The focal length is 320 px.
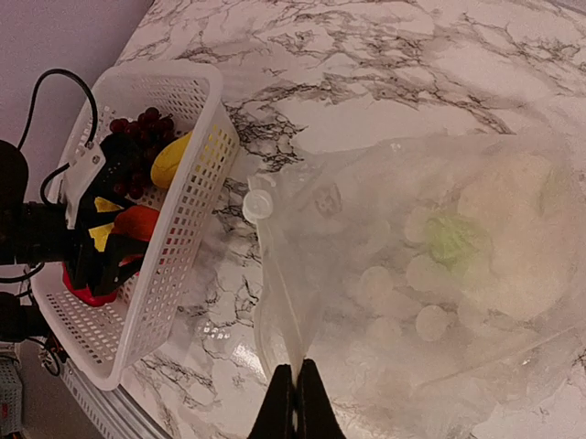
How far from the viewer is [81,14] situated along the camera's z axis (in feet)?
1.660

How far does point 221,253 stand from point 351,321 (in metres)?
0.161

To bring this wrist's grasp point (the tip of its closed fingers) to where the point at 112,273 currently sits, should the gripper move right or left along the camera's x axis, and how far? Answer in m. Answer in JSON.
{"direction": "left", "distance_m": 0.161}

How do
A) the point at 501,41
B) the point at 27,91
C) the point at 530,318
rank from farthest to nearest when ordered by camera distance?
the point at 27,91
the point at 501,41
the point at 530,318

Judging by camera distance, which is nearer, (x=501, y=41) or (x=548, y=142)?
(x=548, y=142)

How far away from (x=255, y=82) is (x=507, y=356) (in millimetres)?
406

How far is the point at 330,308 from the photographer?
0.281 metres

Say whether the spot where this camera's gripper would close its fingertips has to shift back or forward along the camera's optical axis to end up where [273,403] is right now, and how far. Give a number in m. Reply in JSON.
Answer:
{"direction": "back", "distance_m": 0.023}

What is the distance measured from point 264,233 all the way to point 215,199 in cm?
7.2

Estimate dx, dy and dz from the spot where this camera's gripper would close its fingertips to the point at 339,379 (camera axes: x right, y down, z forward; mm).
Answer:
(48, 98, 169)

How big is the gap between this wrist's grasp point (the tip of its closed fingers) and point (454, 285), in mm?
202

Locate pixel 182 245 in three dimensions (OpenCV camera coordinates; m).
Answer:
(-0.105, 0.029, 0.310)

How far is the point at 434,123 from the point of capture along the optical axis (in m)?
0.275

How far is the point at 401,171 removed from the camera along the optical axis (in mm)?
277

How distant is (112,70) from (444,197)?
0.432 metres

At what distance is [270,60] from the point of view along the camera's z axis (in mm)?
374

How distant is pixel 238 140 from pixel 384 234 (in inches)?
7.46

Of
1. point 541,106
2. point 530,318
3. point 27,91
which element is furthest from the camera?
point 27,91

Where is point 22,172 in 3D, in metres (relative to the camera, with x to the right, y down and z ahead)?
(-0.186, -0.032, 0.168)

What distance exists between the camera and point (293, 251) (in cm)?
31.0

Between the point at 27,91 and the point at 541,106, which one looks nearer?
the point at 541,106

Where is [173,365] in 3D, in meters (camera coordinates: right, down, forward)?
(-0.140, 0.185, 0.348)

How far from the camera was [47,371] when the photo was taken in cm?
48.7

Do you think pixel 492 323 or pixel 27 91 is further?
pixel 27 91

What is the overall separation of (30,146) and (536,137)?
2.801ft

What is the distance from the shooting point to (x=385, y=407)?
9.46 inches

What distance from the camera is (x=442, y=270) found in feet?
0.801
